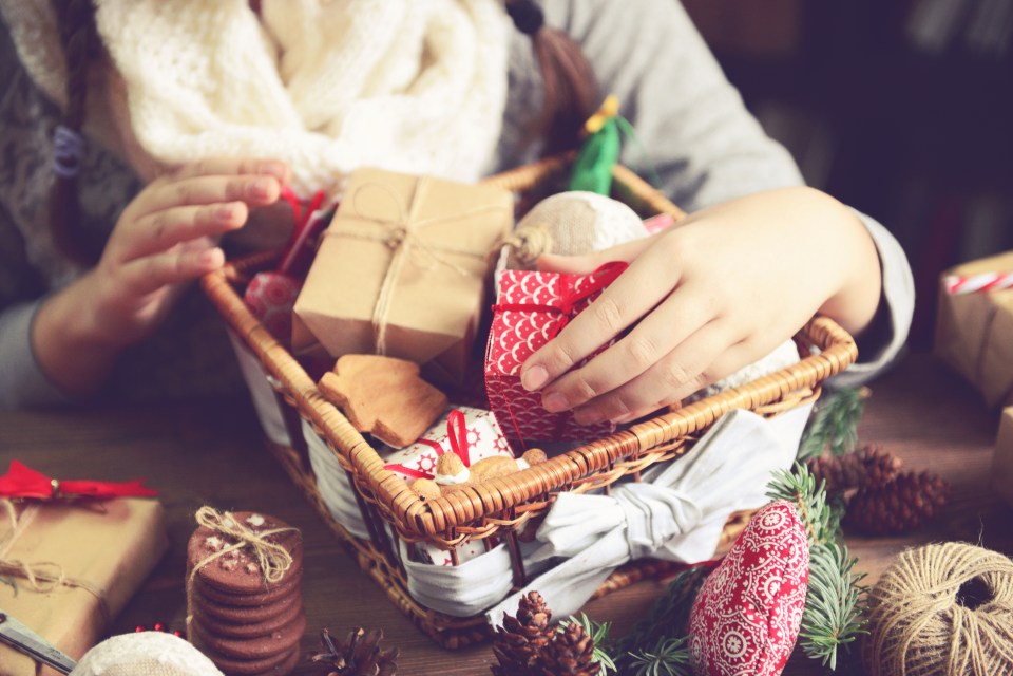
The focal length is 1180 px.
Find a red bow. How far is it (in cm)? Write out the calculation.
Position in the image: (571, 295)
Edge pixels: (494, 311), (628, 266)
Span in pixels = √((628 - 494)² + (311 - 266)²) = 141 px
Real span ≈ 6.5 cm
Distance from the camera = focal length × real span / span in pixels = 1180 × 6.5 / 141 = 54.4 cm
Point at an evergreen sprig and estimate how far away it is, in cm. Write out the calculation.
Position in the image: (824, 570)
Edge pixels: (801, 463), (835, 668)
Span in pixels = √((835 - 801)² + (668 - 463)²) = 208 px
Real span ≈ 8.9 cm
Distance from the camera = focal length × real span / span in pixels = 1180 × 8.9 / 208 = 50.5 cm
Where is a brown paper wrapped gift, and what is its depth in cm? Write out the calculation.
Position in the image: (402, 270)
Edge pixels: (297, 353), (486, 186)
Span in pixels = √((486 - 297)² + (353 - 186)²) = 252 px
Real span ≈ 12.6 cm
Distance from the camera = focal length × real span / span in pixels = 1180 × 12.6 / 252 = 59.0 cm
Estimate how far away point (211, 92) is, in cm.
66.0
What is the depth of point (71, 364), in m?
0.698
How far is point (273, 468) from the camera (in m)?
0.637
